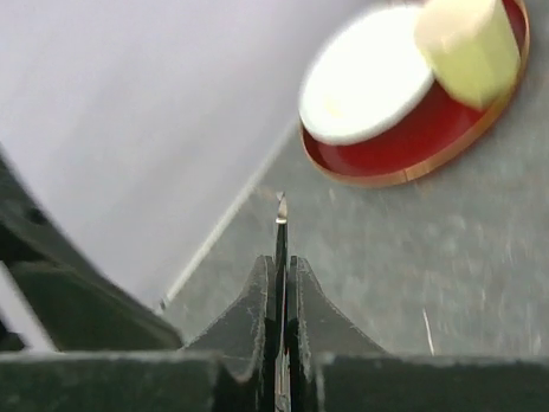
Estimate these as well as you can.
distance from camera to the spot at [422, 20]? Answer in centimetres. Tell me briefly.
Answer:
44.3 cm, roughly.
Need the camera-distance difference: the spot at [528, 158] minus the spot at [56, 281]. Answer in centimetres. Tell me briefly.
Answer:
Approximately 25.1 cm.
Would you say the spot at [427, 219] sits under 65 cm away from the camera? (yes/no)
Answer:
yes
Which one is more in the foreground, the spot at [535, 405] or the spot at [504, 343]? Answer in a sentence.
Answer:
The spot at [535, 405] is nearer the lens.
How far is the spot at [511, 159] from me, looking through this camera? Answer in centimetres. Answer in a sentence.
Answer:
I'd estimate 44.3 cm.
How far is the spot at [56, 281] from the spot at [528, 158]? Answer in centimetres. Tell me briefly.
Answer:
Roughly 42.0 cm.
